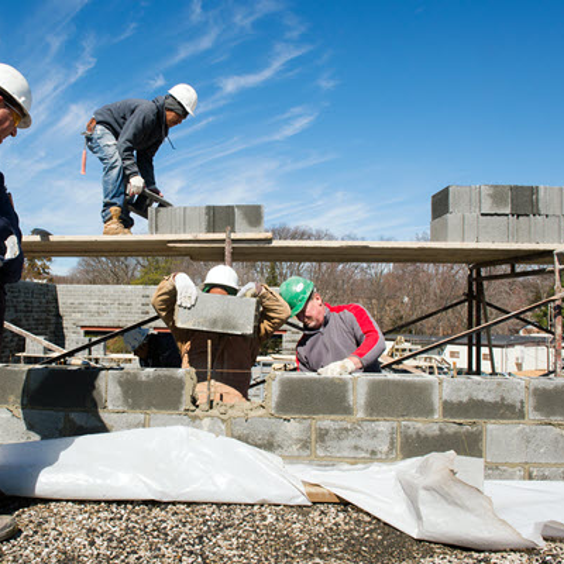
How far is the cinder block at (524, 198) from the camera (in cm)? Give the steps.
Edge pixels: (522, 185), (522, 215)
Real size: about 26.6 cm
Size in pixels = 215 - 185 = 30 px
Focal length: about 530 px
Distance = focal length * real size / size in pixels = 530 * 26.6 / 30 = 469.9 cm
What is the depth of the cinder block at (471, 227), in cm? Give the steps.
Edge pixels: (471, 213), (470, 242)
Real size: about 26.2 cm
Size in pixels = sqrt((471 - 470)^2 + (242 - 213)^2) = 29 px
Distance = focal length * real size / size in pixels = 530 * 26.2 / 29 = 478.8 cm
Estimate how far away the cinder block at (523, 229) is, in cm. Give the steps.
Edge pixels: (521, 215), (521, 243)
Real size: about 25.1 cm
Size in pixels = 243 - 215 = 28 px
Distance = focal length * real size / size in pixels = 530 * 25.1 / 28 = 475.1 cm
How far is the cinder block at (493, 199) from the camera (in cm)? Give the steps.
Edge pixels: (479, 199), (510, 199)
Real size: about 27.8 cm
Size in pixels = 510 - 479 = 31 px
Distance = focal length * real size / size in pixels = 530 * 27.8 / 31 = 475.3 cm
